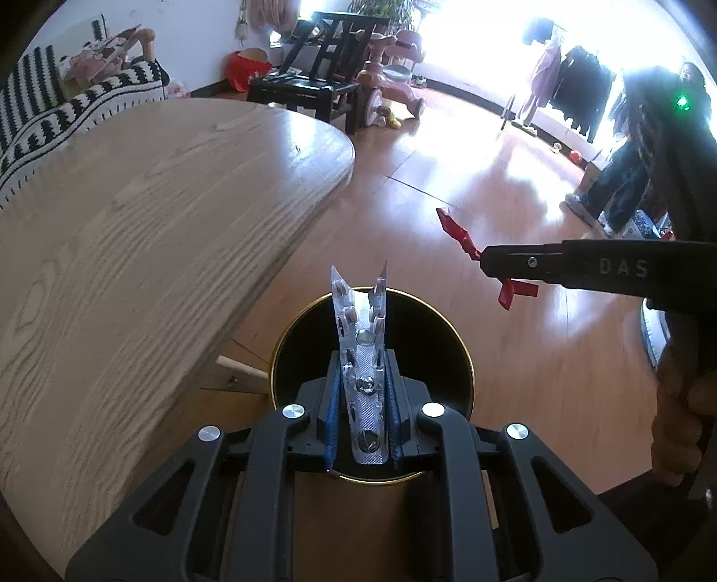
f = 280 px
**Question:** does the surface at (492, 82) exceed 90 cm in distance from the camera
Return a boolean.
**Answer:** true

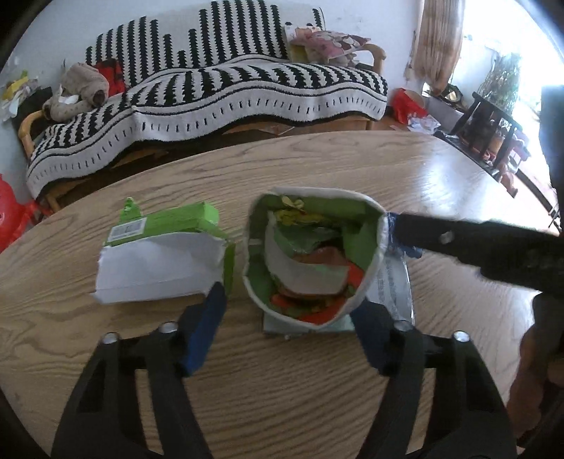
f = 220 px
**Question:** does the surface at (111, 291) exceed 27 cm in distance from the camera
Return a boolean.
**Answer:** false

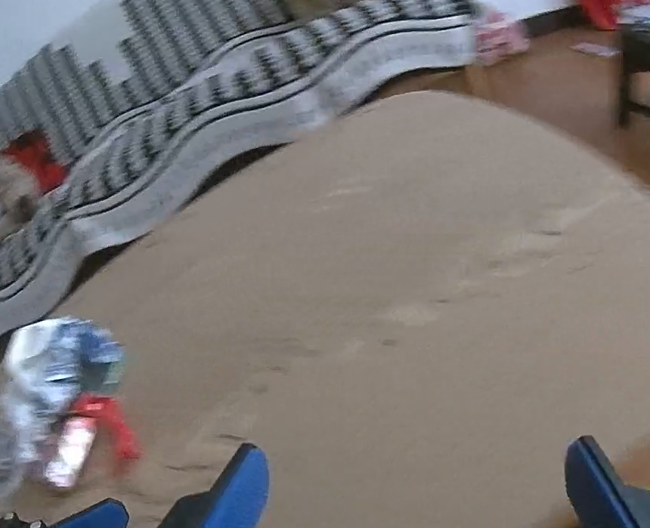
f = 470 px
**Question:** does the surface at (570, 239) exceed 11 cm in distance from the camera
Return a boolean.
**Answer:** true

